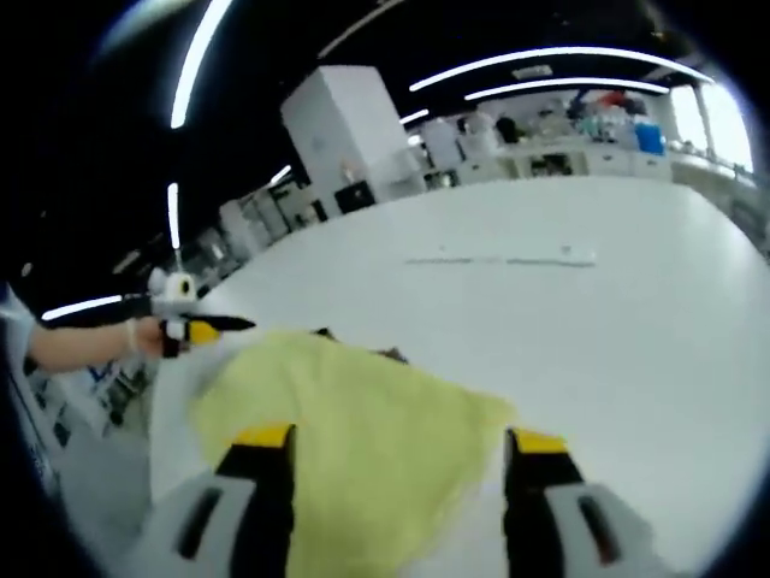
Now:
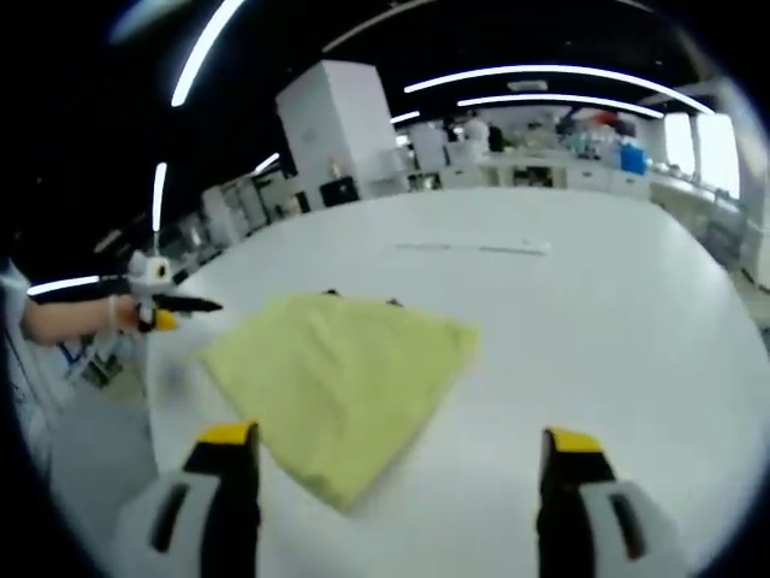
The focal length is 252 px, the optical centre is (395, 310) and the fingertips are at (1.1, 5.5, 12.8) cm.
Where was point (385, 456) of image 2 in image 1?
out of view
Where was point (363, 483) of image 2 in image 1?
out of view
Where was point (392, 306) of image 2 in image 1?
[394, 361]
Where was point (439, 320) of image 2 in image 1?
[454, 387]
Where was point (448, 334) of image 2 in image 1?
[466, 406]
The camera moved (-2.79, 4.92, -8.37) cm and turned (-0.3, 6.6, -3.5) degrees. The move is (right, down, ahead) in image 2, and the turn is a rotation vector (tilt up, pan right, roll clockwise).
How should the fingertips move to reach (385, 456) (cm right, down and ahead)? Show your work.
Match in image 1: out of view, so can't triangulate
Estimated depth ~ 15.2 cm
Right of the camera ~ -0.7 cm
Down from the camera ~ 10.0 cm
From the fingertips = (right, down, depth) - fingertips = (-0.7, 10.0, 15.2) - (1.1, 5.5, 12.8) = (-1.8, 4.5, 2.4) cm
Between the fingers? no
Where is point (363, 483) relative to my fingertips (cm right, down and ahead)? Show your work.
Match in image 1: out of view, so can't triangulate
Estimated depth ~ 14.0 cm
Right of the camera ~ -2.1 cm
Down from the camera ~ 11.6 cm
From the fingertips = (right, down, depth) - fingertips = (-2.1, 11.6, 14.0) - (1.1, 5.5, 12.8) = (-3.2, 6.1, 1.2) cm
Between the fingers? no
